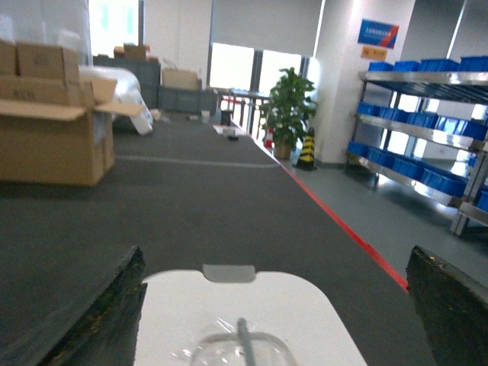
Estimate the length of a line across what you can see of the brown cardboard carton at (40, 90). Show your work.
Actual span ≈ 6.8 cm
Opposite edges: (39, 102), (42, 79)
Span in pixels = sqrt((42 - 39)^2 + (102 - 79)^2) = 23 px
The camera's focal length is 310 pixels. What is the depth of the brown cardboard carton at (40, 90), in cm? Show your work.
Depth = focal length * actual span / span in pixels = 310 * 6.8 / 23 = 91.7 cm
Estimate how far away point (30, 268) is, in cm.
58.9
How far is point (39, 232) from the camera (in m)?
0.71
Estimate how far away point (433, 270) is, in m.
0.09
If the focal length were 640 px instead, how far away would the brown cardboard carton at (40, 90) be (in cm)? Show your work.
Depth = focal length * actual span / span in pixels = 640 * 6.8 / 23 = 189.2 cm
